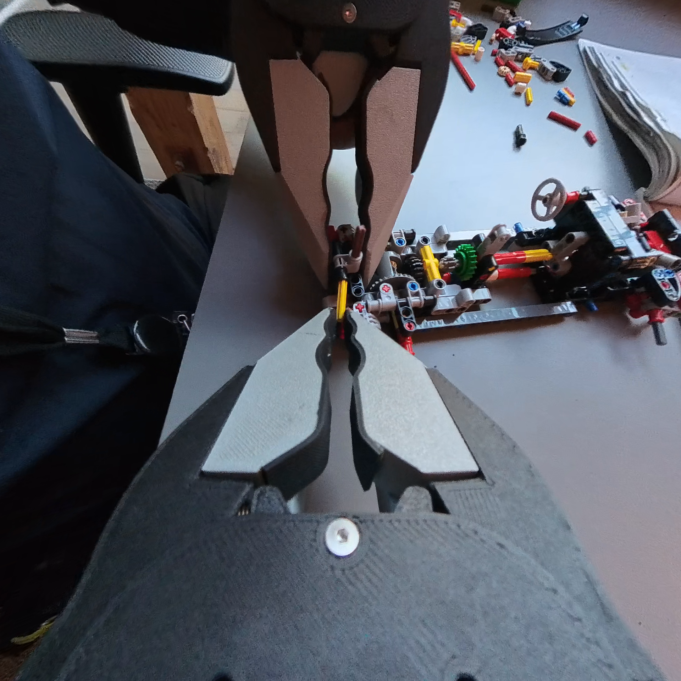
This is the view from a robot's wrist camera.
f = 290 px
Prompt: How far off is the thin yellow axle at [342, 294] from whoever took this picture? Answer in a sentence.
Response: The thin yellow axle at [342, 294] sits about 0.151 meters away.

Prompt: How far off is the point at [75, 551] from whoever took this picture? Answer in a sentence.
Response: The point at [75, 551] sits about 0.195 meters away.

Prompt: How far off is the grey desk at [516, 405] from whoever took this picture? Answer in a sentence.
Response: The grey desk at [516, 405] sits about 0.169 meters away.

